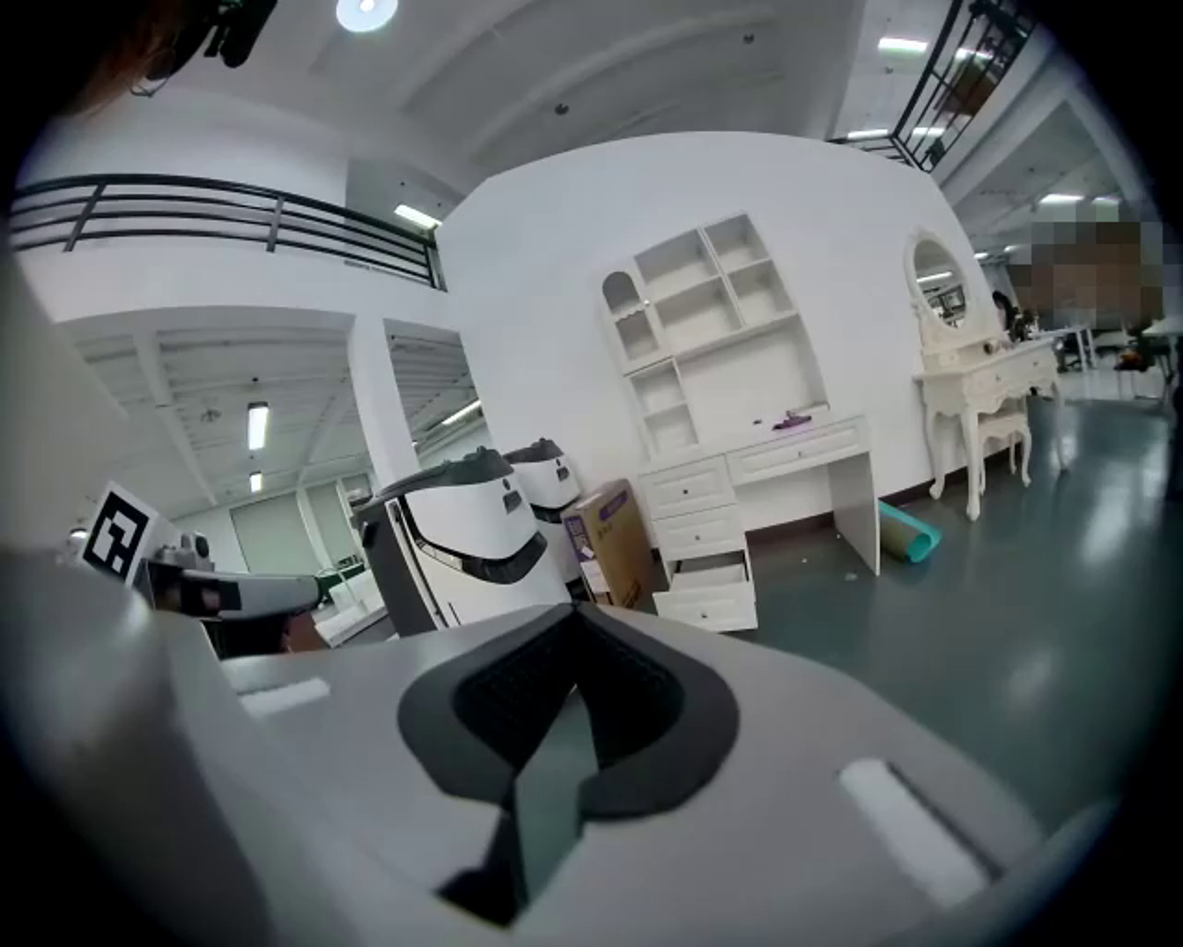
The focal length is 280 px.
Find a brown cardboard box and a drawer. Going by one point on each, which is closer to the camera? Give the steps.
Brown cardboard box: pixel (605, 528), depth ≈ 139.9 cm
Drawer: pixel (692, 489), depth ≈ 115.4 cm
Comparison: 115.4 < 139.9
Answer: drawer
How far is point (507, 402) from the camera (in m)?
2.174
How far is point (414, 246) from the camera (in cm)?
214.6
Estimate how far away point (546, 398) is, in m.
2.012
